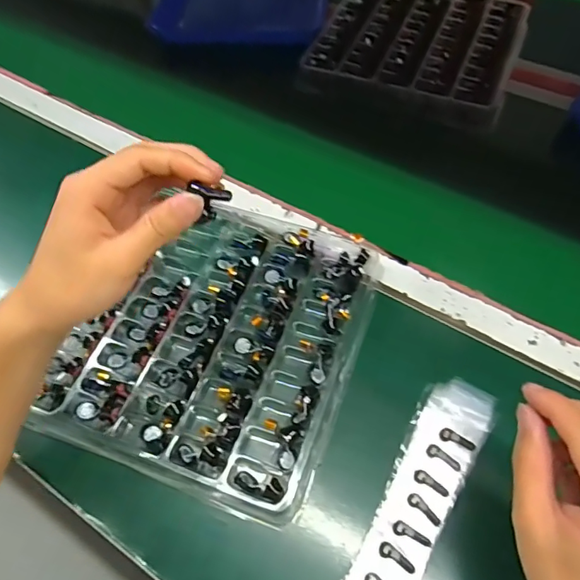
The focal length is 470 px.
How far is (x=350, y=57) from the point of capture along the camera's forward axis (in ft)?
2.004

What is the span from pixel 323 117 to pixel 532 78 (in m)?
0.295

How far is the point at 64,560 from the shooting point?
557 millimetres

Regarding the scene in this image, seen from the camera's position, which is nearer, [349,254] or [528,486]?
[528,486]

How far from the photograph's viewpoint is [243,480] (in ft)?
1.139

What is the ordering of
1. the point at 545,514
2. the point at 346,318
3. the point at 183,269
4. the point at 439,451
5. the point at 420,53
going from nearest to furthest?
the point at 545,514, the point at 439,451, the point at 346,318, the point at 183,269, the point at 420,53

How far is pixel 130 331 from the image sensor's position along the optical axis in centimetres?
41.2

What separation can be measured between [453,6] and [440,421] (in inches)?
23.40

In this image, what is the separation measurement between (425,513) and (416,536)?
1.7cm

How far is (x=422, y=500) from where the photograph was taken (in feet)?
1.133

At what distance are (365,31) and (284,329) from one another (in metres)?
0.460

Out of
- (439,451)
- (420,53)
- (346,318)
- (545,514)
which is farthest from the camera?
(420,53)

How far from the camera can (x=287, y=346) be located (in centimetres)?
39.7

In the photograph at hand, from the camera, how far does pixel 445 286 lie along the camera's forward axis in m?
0.454

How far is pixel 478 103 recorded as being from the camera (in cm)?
55.7

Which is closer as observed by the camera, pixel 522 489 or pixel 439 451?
pixel 522 489

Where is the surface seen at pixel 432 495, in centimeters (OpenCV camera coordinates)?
(10.5, 15.2, 34.8)

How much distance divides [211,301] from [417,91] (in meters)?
0.364

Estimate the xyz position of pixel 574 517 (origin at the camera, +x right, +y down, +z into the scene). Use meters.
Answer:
(0.143, 0.114, 0.235)

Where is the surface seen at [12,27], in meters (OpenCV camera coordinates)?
(-0.734, -0.693, 1.271)

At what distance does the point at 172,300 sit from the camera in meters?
0.434

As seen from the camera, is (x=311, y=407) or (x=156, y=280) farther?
(x=156, y=280)

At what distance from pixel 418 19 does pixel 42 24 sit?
3.537 ft
